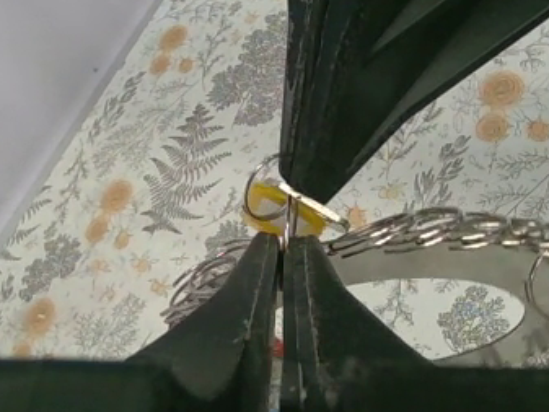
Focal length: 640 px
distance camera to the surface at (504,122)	21 in
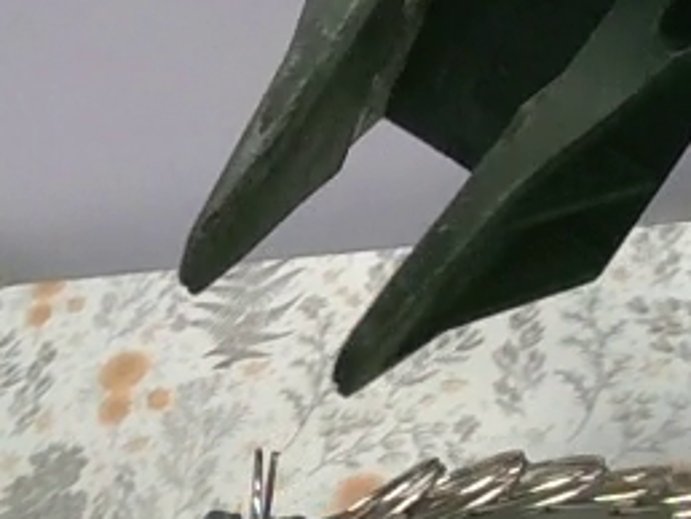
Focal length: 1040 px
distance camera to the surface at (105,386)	33 in
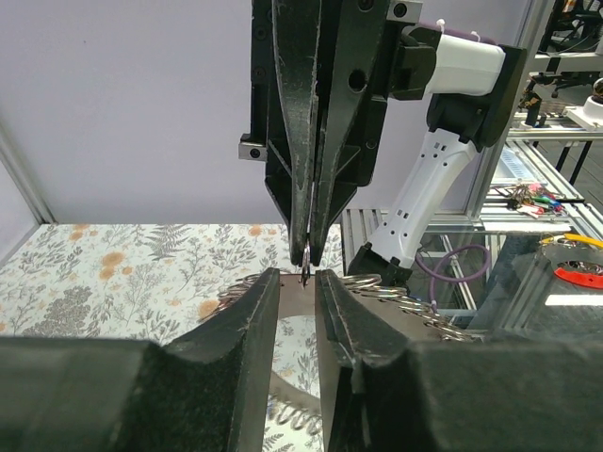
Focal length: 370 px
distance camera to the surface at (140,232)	32 in
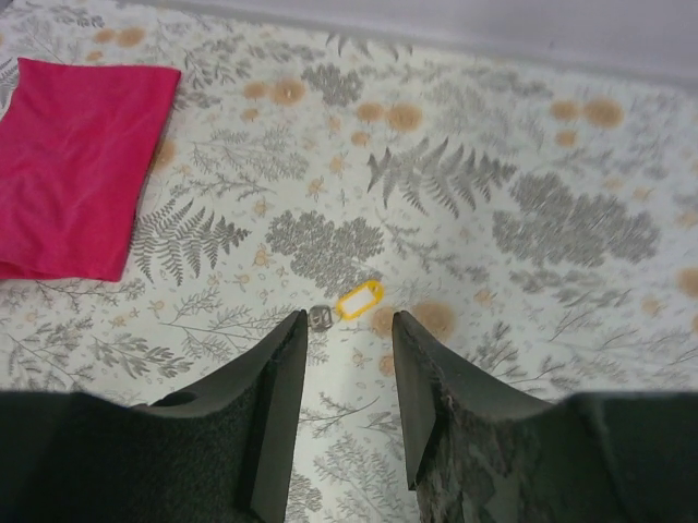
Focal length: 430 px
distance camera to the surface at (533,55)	20 in
